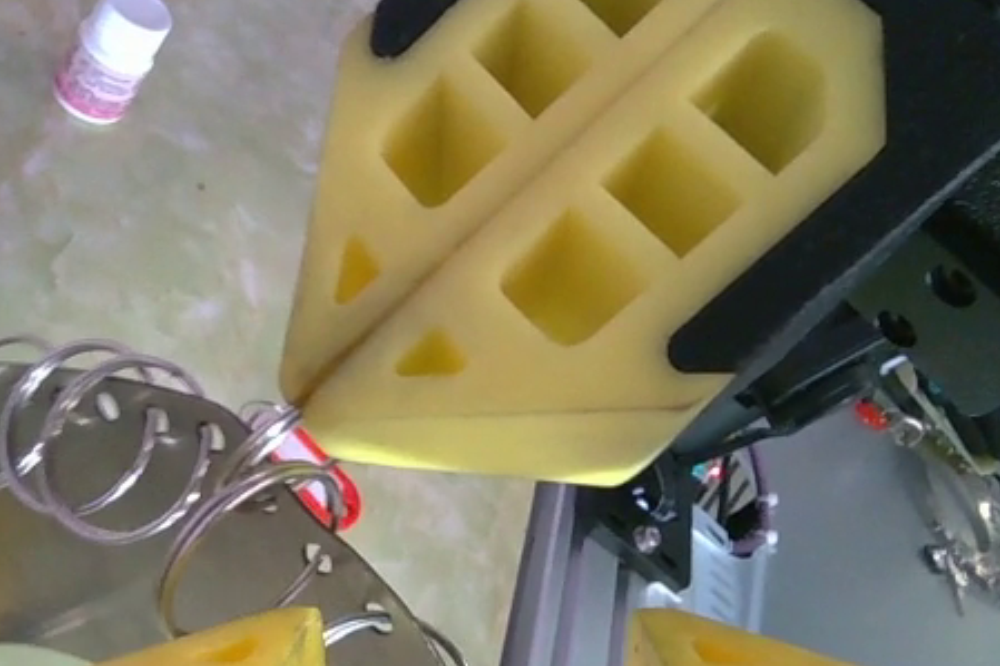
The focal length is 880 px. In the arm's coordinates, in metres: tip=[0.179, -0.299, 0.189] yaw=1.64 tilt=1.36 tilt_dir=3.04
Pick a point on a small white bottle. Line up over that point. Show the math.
Small white bottle: pixel (112, 54)
Spot straight below the gripper: (473, 595)
Gap right in the image ~ -0.066 m
Gap up in the image ~ 0.252 m
Image right, in the arm's axes = (cos(yaw), sin(yaw)) = (cos(1.64), sin(1.64)) = (-0.069, 0.998)
Image up, in the arm's axes = (-sin(yaw), cos(yaw)) = (-0.998, -0.069)
Move = gap right * image right + gap up * image up = -0.066 * (-0.069, 0.998) + 0.252 * (-0.998, -0.069) = (-0.247, -0.083) m
New position = tip + move = (0.179, -0.299) + (-0.247, -0.083) = (-0.068, -0.382) m
Length of the move = sqrt((-0.247)**2 + (-0.083)**2) = 0.261 m
Already lined up (within 0.02 m)? 0.261 >= 0.02, so no
